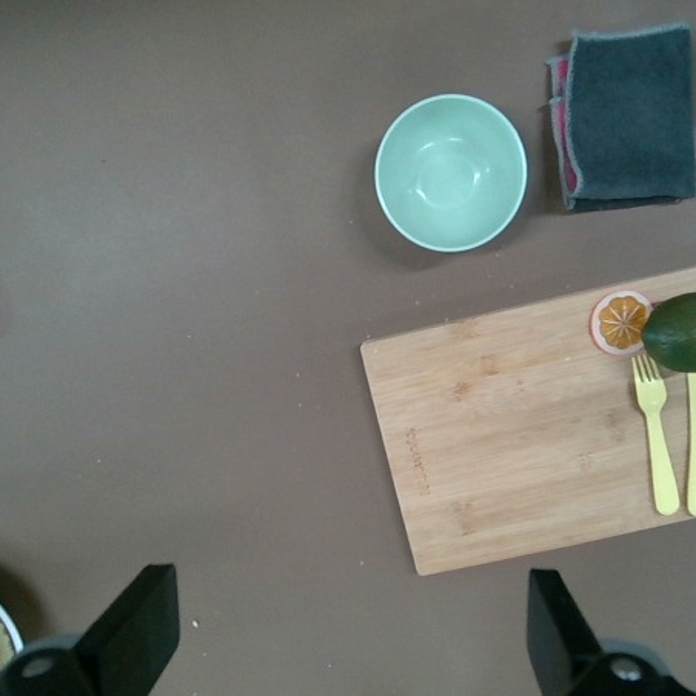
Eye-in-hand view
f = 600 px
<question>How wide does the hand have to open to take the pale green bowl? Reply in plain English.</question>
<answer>I'd estimate 12.0 centimetres.</answer>
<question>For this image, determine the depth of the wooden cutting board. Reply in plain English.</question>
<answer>Approximately 55.5 centimetres.</answer>
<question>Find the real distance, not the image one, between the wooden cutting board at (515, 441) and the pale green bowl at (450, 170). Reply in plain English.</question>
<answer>My estimate is 25.0 centimetres.</answer>
